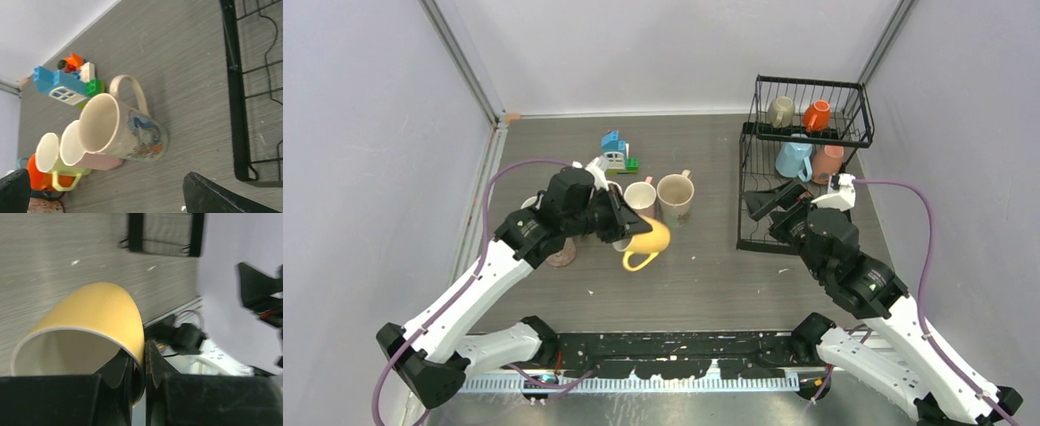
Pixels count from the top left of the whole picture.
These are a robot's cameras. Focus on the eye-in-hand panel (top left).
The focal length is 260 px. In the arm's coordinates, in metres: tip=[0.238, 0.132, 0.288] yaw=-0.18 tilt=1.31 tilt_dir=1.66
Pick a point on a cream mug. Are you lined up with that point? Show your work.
Cream mug: pixel (133, 134)
Going straight down, the gripper lands at: (260, 208)
Offset right in the picture ≈ -0.125 m
Offset up in the picture ≈ 0.108 m
Picture right, in the arm's axes = (cos(yaw), sin(yaw)) = (cos(-0.18), sin(-0.18)) = (0.984, -0.179)
Picture up, in the arm's axes = (-sin(yaw), cos(yaw)) = (0.179, 0.984)
Move = offset right × picture right + offset up × picture up = -0.125 × (0.984, -0.179) + 0.108 × (0.179, 0.984) = (-0.104, 0.129) m
Goal = tip + move = (0.238, 0.132) + (-0.104, 0.129) = (0.134, 0.261) m
Distance to move = √((-0.104)² + 0.129²) = 0.166 m
Lined up (within 0.02 m)? 0.166 ≥ 0.02, so no
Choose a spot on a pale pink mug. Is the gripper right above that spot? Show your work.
Pale pink mug: pixel (103, 161)
Going straight down, the gripper lands at: (260, 208)
Offset right in the picture ≈ -0.236 m
Offset up in the picture ≈ 0.096 m
Picture right, in the arm's axes = (cos(yaw), sin(yaw)) = (cos(-0.18), sin(-0.18)) = (0.984, -0.179)
Picture up, in the arm's axes = (-sin(yaw), cos(yaw)) = (0.179, 0.984)
Move = offset right × picture right + offset up × picture up = -0.236 × (0.984, -0.179) + 0.096 × (0.179, 0.984) = (-0.215, 0.137) m
Goal = tip + move = (0.238, 0.132) + (-0.215, 0.137) = (0.023, 0.269) m
Distance to move = √((-0.215)² + 0.137²) = 0.255 m
Lined up (within 0.02 m)? 0.255 ≥ 0.02, so no
